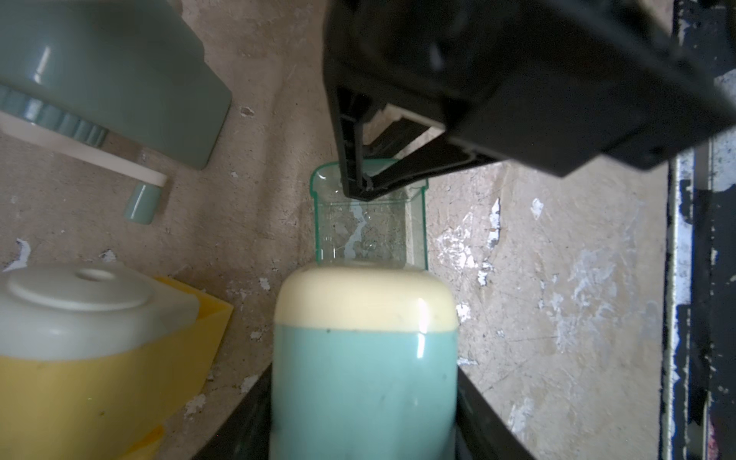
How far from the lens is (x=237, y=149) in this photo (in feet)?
0.523

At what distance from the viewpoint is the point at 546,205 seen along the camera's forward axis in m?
0.148

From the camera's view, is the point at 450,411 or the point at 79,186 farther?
the point at 79,186

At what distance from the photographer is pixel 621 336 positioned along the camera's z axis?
0.140m

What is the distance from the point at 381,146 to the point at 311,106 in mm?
62

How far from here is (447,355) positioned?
0.070 m

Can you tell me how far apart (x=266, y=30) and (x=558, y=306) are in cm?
23.5

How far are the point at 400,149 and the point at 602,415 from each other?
0.171m

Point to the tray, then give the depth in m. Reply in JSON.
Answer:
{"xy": [370, 230], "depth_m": 0.151}

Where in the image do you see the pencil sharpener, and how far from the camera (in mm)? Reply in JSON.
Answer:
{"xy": [367, 303], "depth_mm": 69}

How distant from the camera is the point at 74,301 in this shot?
0.253 ft

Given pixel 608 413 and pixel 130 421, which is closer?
pixel 130 421

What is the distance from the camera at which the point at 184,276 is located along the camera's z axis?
154 millimetres

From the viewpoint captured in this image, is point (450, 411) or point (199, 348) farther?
point (199, 348)

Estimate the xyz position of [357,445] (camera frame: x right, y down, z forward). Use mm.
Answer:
(-2, 52, 65)

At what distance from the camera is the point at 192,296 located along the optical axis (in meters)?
0.115

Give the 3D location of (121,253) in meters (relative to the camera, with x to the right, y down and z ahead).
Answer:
(-0.149, 0.016, 0.157)

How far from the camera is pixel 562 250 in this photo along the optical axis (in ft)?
0.478

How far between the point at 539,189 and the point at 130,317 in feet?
0.644
